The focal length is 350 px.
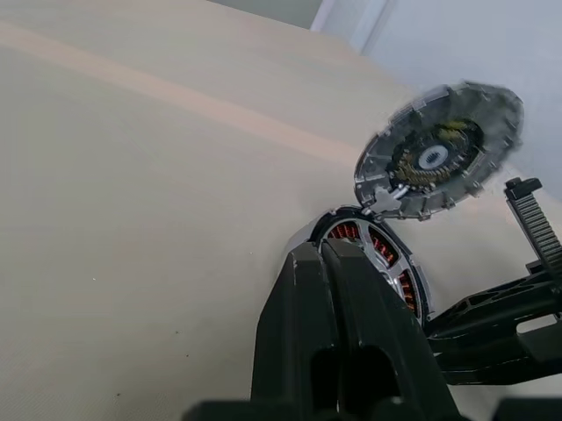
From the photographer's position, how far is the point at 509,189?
0.557ft

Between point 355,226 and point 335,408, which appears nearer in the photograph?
point 335,408

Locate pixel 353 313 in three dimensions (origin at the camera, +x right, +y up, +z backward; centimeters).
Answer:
(1.3, -1.9, -6.5)

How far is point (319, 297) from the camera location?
69 millimetres

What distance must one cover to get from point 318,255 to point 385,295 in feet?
0.06

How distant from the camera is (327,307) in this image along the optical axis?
6.7 cm

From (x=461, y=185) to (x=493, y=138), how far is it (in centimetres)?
3.4

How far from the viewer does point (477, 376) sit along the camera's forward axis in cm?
16.6

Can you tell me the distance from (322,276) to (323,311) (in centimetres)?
1.0

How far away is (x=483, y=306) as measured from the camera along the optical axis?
169 mm

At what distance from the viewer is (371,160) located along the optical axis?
0.551 ft

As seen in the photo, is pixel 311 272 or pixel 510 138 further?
pixel 510 138

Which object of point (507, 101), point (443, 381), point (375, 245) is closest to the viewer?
point (443, 381)

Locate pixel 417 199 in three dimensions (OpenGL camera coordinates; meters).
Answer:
(0.074, 0.008, -0.189)

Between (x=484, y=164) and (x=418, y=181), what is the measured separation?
0.111ft

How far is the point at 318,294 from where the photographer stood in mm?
70

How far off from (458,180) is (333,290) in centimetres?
14.5

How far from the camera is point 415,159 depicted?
0.561 ft

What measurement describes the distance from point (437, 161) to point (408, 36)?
0.92m

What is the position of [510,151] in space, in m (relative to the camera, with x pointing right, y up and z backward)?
(0.111, 0.031, -0.165)

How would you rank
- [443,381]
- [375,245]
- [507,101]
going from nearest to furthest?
[443,381], [507,101], [375,245]

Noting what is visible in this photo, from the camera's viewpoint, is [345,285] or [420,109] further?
[420,109]

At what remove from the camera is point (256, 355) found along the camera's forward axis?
6.4 cm
